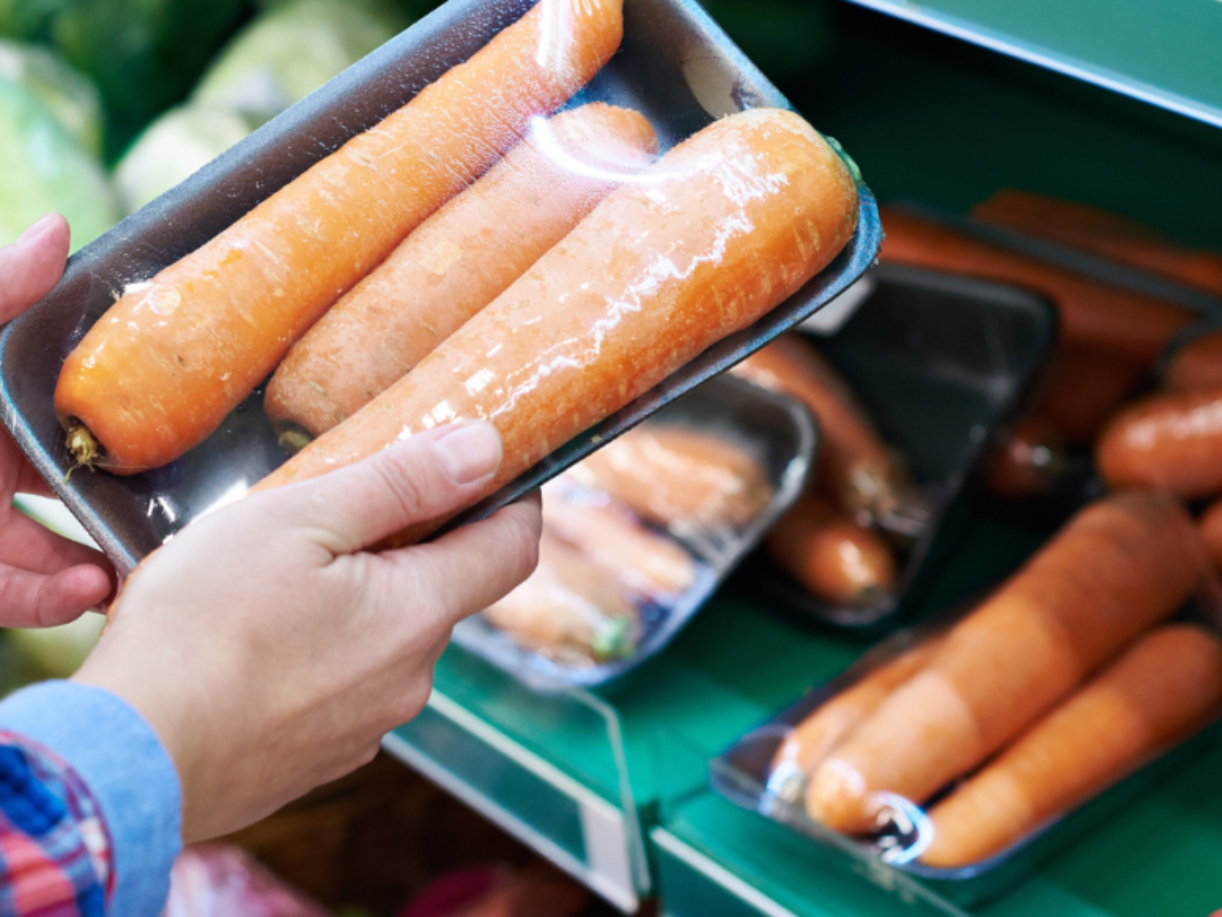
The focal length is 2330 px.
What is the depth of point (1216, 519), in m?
0.783
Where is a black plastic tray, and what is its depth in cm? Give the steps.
Position in the image: (312, 128)
Endpoints: (16, 432), (725, 38)
Apparent size = √((725 − 16)² + (432 − 38)²) = 811 px
Physical size ≈ 21.0 cm
Depth = focal length × physical size ÷ apparent size = 2330 × 21.0 ÷ 811 = 60.3 cm
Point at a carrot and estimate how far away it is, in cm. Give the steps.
Position in the image: (625, 295)
Endpoints: (262, 484), (838, 155)
Apparent size = √((838 − 262)² + (484 − 155)²) = 663 px
Physical size ≈ 16.7 cm
Depth = focal length × physical size ÷ apparent size = 2330 × 16.7 ÷ 663 = 58.7 cm
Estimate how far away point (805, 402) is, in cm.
85.9
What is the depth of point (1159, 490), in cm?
79.5
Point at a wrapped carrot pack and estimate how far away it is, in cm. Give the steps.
Position in the image: (443, 252)
Endpoints: (11, 427), (797, 117)
Apparent size = √((797 − 11)² + (427 − 117)²) = 845 px
Physical size ≈ 21.7 cm
Depth = focal length × physical size ÷ apparent size = 2330 × 21.7 ÷ 845 = 59.8 cm
